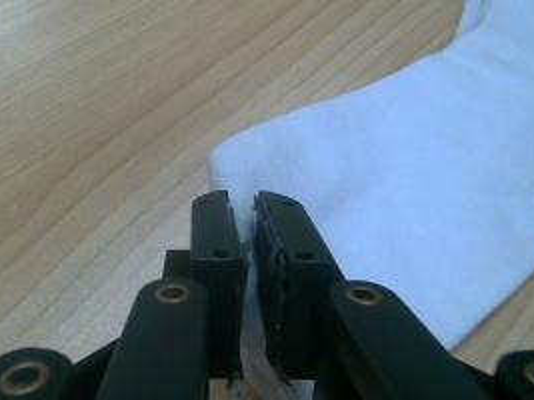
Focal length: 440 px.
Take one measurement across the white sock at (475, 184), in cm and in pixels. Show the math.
Real size: about 9.1 cm
Edges: (409, 67), (527, 276)
Size in the image = sqrt((527 - 409)^2 + (276 - 67)^2) = 240 px
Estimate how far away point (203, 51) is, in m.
0.177
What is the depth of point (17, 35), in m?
0.177
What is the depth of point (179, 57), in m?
0.175
